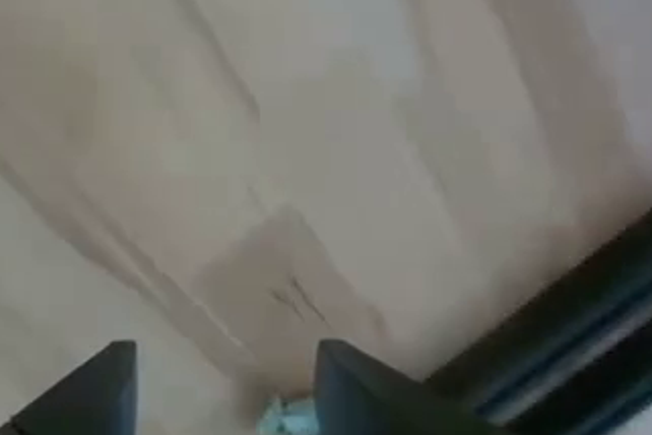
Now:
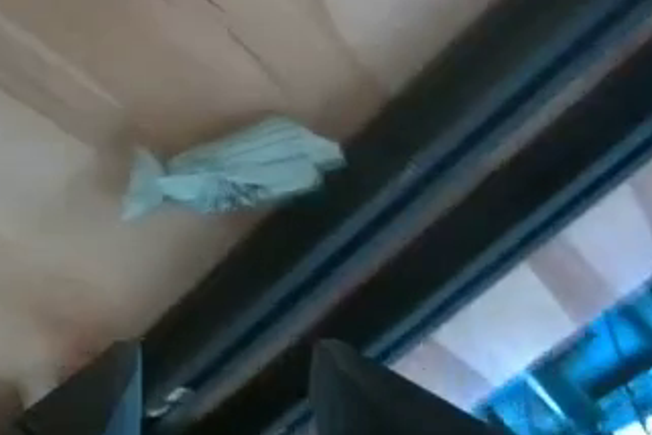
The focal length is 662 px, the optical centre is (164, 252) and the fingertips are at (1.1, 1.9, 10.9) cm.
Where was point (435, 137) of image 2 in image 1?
[460, 401]
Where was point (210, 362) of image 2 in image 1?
out of view
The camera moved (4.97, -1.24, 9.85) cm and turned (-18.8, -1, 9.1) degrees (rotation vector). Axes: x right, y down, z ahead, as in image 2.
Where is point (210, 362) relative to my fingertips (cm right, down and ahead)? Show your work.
Match in image 1: out of view, so can't triangulate
Depth: about 19.0 cm
Right of the camera = (x - centre x) * depth / focal length = (210 - 164) * 19.0 / 662 = 1.3 cm
Down from the camera = (y - centre y) * depth / focal length = (362 - 252) * 19.0 / 662 = 3.2 cm
Offset = (right, down, depth) - fingertips = (1.3, 3.2, 19.0) - (1.1, 1.9, 10.9) = (0.2, 1.3, 8.1) cm
Is that point where the fingertips would close? no
